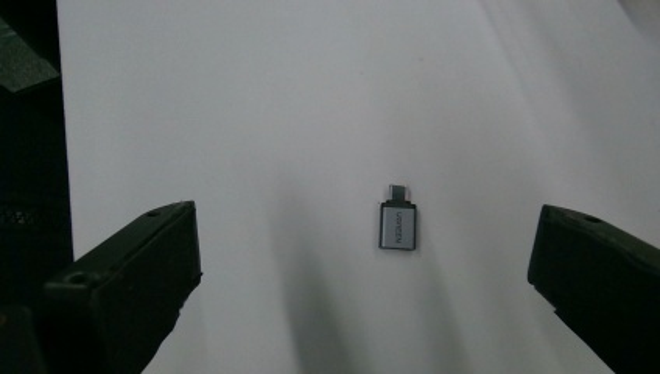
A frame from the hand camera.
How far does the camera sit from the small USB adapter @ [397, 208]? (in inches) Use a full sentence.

The small USB adapter @ [397, 208] appears at a camera distance of 5.4 inches.

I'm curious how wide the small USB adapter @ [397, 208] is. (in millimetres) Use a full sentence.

Edge to edge, the small USB adapter @ [397, 208] spans 14 millimetres.

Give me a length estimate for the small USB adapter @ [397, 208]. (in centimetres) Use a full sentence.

At its longest, the small USB adapter @ [397, 208] measures roughly 2.6 centimetres.

